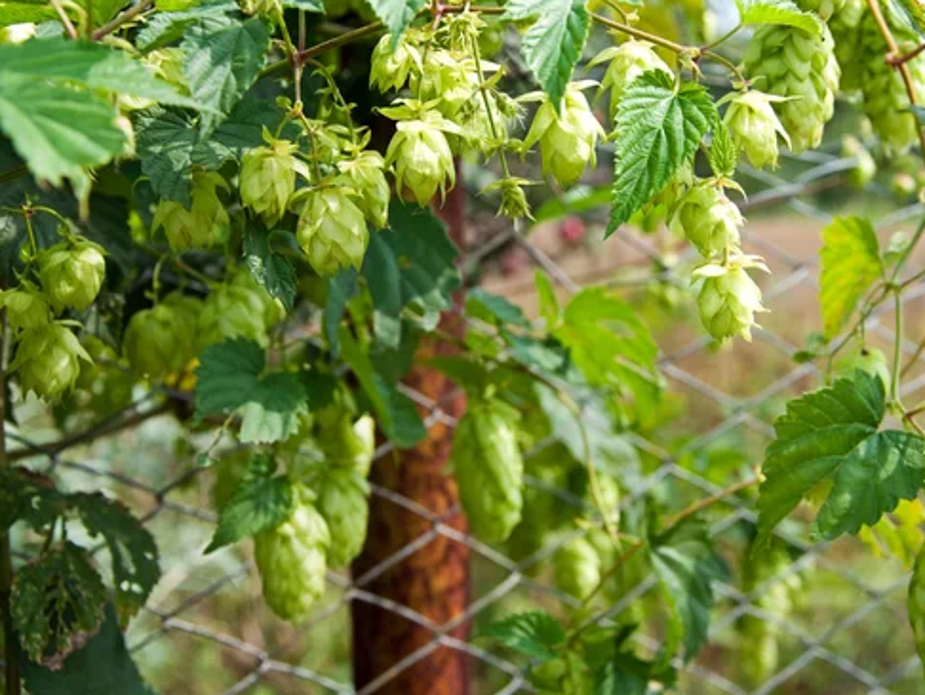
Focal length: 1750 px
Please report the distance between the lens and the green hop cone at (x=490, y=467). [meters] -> Around 0.570 m.
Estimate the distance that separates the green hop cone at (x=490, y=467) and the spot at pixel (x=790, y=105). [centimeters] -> I get 17.9 cm.
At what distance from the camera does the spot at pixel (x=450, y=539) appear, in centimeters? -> Estimated at 65.0 cm.
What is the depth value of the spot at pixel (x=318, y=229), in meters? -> Approximately 0.399 m.
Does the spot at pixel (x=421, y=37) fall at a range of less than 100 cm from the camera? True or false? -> True.
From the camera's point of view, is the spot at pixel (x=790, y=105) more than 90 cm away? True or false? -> False.
